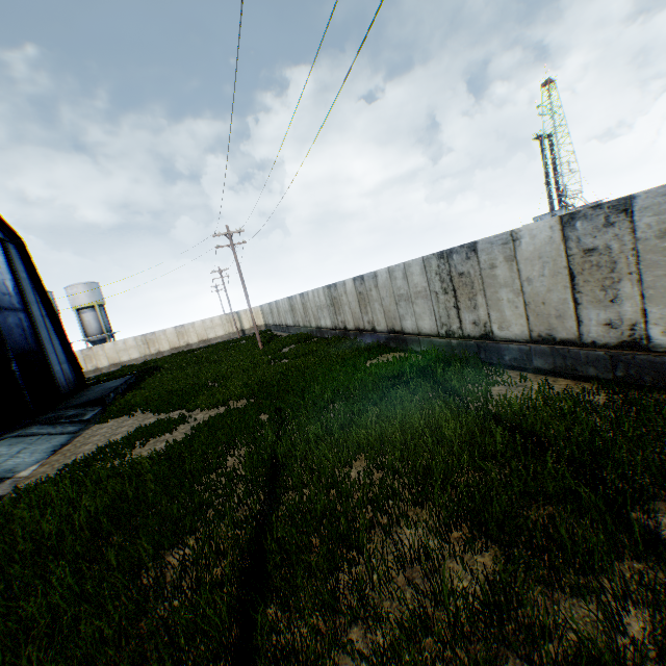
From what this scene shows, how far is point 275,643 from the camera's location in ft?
10.4

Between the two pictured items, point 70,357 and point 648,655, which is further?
point 70,357

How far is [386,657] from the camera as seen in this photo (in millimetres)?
2852

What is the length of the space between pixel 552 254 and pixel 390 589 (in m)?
7.43

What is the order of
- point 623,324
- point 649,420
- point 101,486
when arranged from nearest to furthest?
point 649,420, point 623,324, point 101,486

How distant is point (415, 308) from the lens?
42.6 ft

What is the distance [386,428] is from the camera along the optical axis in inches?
288

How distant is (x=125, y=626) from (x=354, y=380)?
756 cm

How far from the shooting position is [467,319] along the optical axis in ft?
34.6

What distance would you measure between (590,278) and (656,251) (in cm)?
117

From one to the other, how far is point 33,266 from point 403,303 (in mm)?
25203

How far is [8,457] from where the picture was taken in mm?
12133

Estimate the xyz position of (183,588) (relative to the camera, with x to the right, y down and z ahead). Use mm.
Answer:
(-1878, 3213, 4188)

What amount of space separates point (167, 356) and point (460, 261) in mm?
40973

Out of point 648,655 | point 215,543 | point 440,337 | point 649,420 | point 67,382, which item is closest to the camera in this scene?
point 648,655

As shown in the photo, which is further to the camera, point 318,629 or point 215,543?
point 215,543

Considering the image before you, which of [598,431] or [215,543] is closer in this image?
[215,543]

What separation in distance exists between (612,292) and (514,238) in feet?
8.17

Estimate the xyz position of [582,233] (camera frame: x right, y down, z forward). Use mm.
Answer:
(5131, -2046, 6855)

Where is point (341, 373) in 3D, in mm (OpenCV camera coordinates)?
(325, 1470, 12219)

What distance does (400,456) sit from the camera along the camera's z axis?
6.05m

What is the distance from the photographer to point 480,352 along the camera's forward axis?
10383mm

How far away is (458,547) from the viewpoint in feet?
13.5
